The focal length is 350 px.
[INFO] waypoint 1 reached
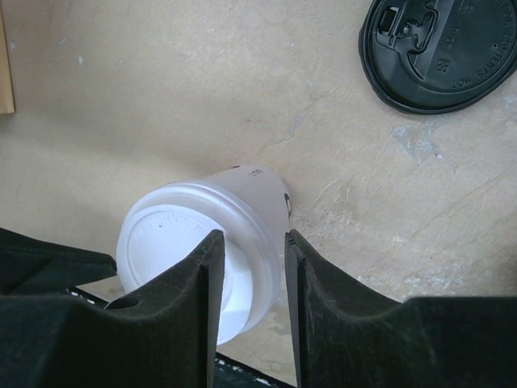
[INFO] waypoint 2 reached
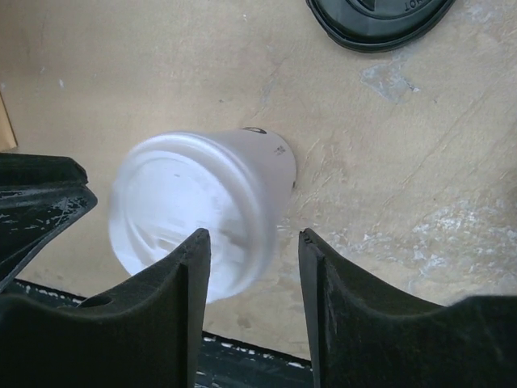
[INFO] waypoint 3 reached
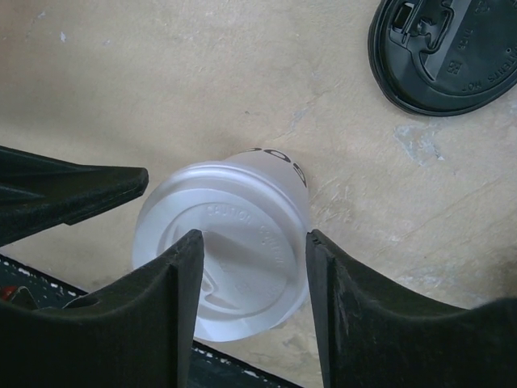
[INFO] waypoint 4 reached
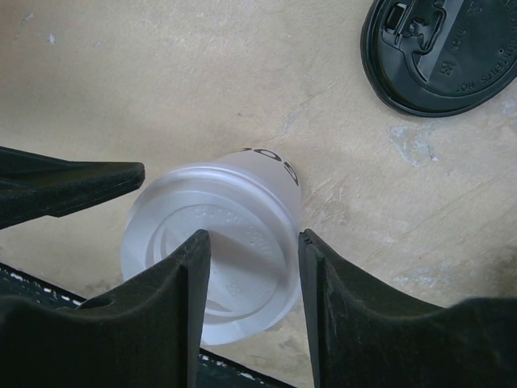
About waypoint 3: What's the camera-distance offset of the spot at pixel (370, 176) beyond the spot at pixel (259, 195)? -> 10.0 cm
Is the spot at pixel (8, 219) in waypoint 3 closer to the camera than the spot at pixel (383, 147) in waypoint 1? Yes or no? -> yes
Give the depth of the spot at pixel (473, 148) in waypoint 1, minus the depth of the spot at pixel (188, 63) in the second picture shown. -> -3.7 cm
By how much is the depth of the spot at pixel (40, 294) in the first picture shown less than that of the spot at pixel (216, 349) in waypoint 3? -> 14.6 cm
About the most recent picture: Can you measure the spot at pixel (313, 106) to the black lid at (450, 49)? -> 8.5 cm
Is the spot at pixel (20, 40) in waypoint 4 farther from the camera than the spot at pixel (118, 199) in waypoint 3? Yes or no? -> yes
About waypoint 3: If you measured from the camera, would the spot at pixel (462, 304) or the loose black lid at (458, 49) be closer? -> the loose black lid at (458, 49)
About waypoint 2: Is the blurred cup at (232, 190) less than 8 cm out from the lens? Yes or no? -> no
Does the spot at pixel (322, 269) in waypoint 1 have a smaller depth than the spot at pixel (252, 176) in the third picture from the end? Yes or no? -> yes
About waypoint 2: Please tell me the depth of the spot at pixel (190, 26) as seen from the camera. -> 25.6 cm
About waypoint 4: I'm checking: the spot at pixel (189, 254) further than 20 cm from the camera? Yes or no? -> no
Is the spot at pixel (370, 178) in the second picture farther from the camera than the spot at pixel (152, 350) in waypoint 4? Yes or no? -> yes
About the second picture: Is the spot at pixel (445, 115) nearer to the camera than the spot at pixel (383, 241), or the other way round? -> the spot at pixel (445, 115)
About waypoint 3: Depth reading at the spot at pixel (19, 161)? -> 14.1 cm
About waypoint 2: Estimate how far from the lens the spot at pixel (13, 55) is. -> 31.3 cm
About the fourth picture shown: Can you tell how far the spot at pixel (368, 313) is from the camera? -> 6.0 cm
